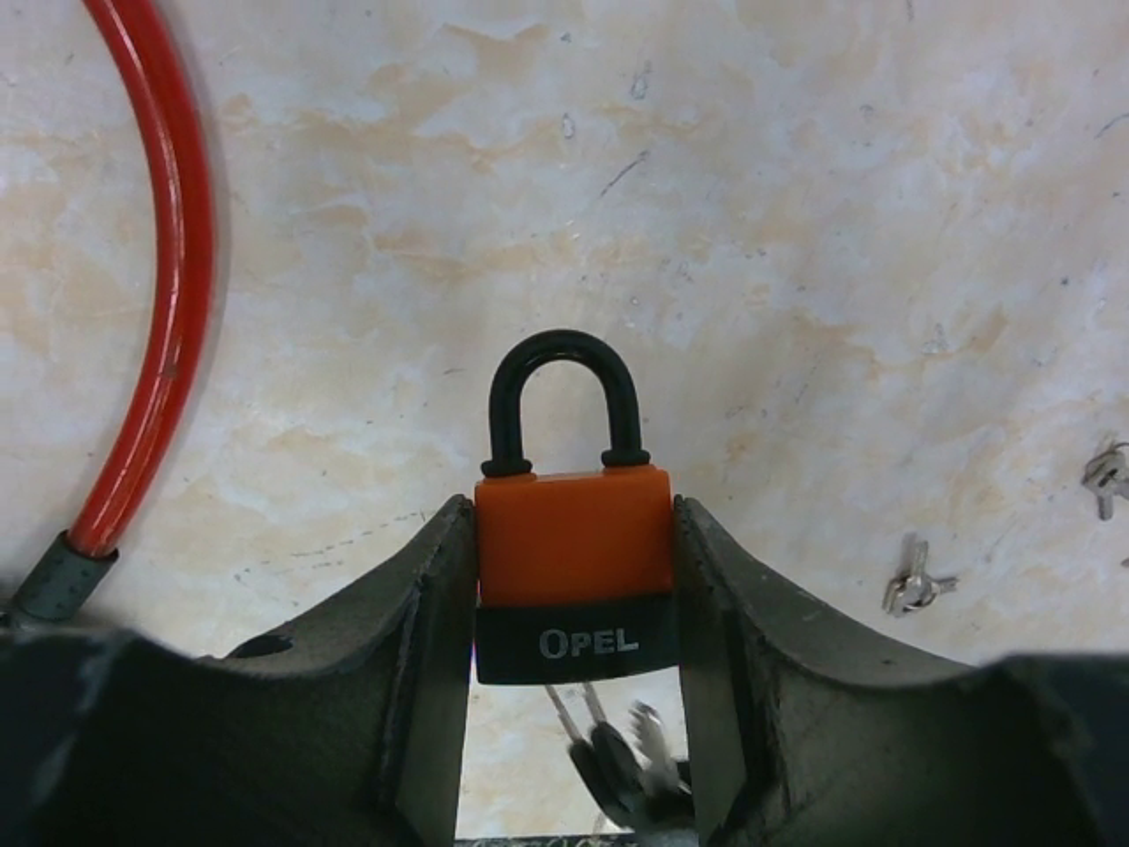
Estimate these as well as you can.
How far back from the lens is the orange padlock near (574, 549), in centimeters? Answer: 14.0
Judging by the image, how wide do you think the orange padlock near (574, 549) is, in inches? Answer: 1.6
